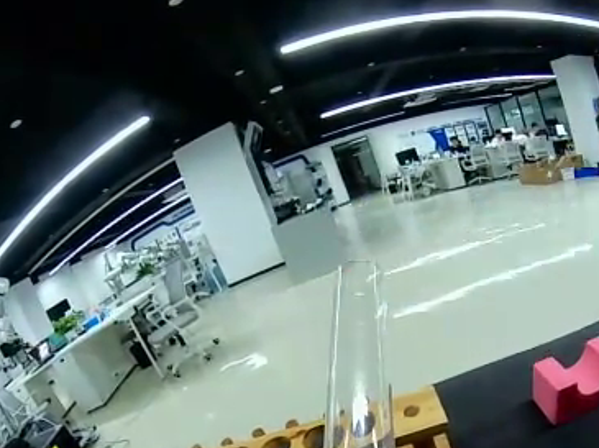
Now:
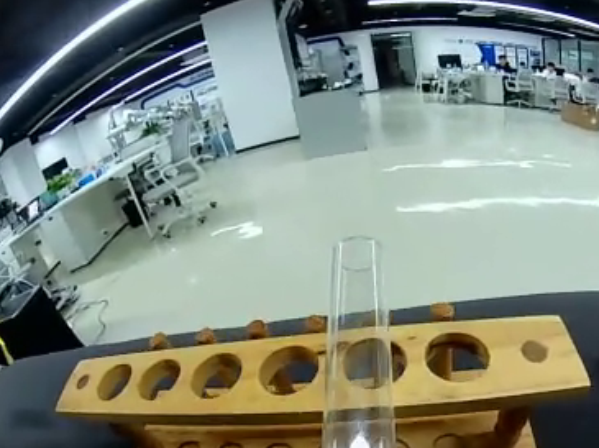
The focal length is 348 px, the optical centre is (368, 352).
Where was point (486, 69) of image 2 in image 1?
[442, 155]
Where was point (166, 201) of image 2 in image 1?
[171, 341]
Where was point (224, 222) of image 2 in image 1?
[229, 357]
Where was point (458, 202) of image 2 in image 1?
[443, 295]
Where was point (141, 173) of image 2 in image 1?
[143, 315]
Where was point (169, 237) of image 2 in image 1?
[179, 376]
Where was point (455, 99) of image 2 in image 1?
[421, 193]
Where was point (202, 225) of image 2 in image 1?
[209, 362]
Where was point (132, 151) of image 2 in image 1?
[131, 294]
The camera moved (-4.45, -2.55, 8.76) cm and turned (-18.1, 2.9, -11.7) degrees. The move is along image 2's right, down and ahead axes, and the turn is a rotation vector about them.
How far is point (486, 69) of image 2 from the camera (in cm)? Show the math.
In image 1: (442, 155)
Lens distortion: too large to triangulate
Estimated depth ~ 417.7 cm
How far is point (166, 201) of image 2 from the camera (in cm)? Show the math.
In image 1: (171, 341)
Lens distortion: too large to triangulate
Estimated depth ~ 257.0 cm
